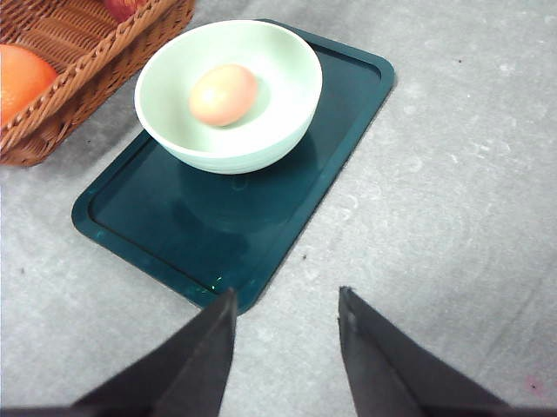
The real-world width of the bowl at pixel (x=283, y=62) is close to 12.8 cm.
The actual distance between the tray at pixel (x=205, y=232) and the egg at pixel (x=223, y=95) is close to 10.6 cm.
The real width of the egg at pixel (x=223, y=95) is roughly 5.6 cm.
Between the egg at pixel (x=223, y=95) and the red apple at pixel (x=123, y=12), the greater distance from the camera belongs to the red apple.
